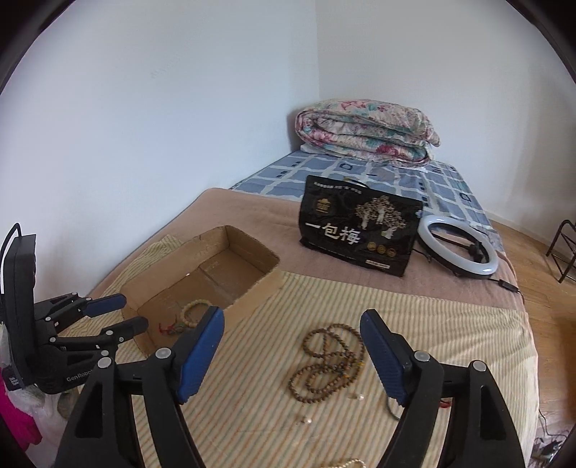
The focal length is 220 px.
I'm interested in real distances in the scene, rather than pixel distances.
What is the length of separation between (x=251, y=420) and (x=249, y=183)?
0.770m

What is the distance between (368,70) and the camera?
103.7 cm

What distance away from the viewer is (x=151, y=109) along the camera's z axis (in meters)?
0.402

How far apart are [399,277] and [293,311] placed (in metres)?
0.222

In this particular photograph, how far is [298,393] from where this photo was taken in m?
0.243

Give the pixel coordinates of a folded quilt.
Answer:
(367, 133)

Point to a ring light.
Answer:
[458,248]

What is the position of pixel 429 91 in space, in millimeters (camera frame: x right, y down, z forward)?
(908, -1034, 942)

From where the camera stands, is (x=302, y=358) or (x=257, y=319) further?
(x=257, y=319)

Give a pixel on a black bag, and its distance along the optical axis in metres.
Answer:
(360, 230), 0.408 metres

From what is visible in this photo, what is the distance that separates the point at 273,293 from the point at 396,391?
320mm

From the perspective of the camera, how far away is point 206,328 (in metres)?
0.092

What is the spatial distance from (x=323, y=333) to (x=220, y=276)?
213 millimetres

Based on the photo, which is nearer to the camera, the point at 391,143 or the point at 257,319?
the point at 257,319

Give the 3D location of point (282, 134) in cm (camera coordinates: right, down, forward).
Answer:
(-3.6, -60.4, 104.1)

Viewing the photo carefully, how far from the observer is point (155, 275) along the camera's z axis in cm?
35.4

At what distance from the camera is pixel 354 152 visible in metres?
1.034

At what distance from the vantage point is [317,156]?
1.094 meters

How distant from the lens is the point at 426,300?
1.122 feet

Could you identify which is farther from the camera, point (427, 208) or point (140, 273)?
point (427, 208)
